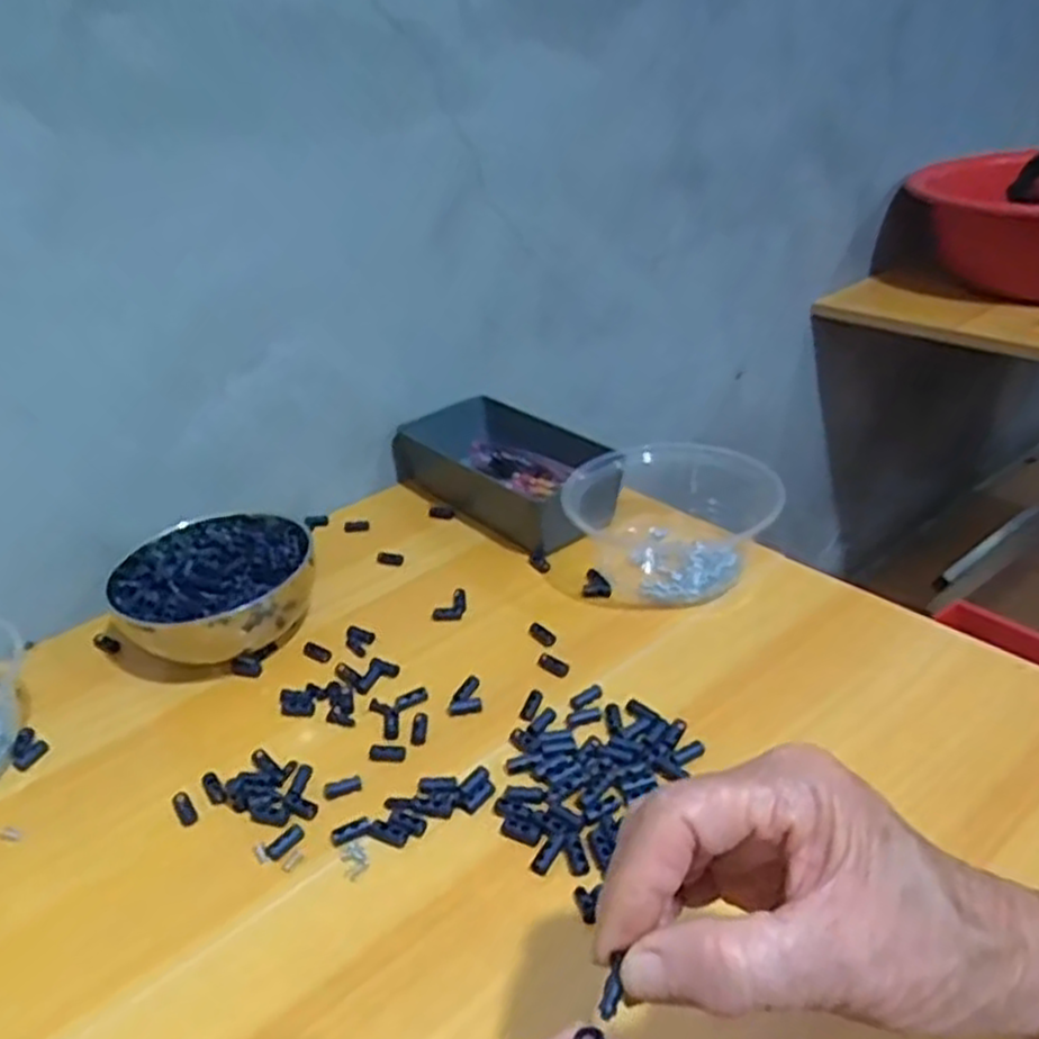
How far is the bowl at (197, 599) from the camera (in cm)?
56.0
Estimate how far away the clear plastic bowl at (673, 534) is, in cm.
59.5
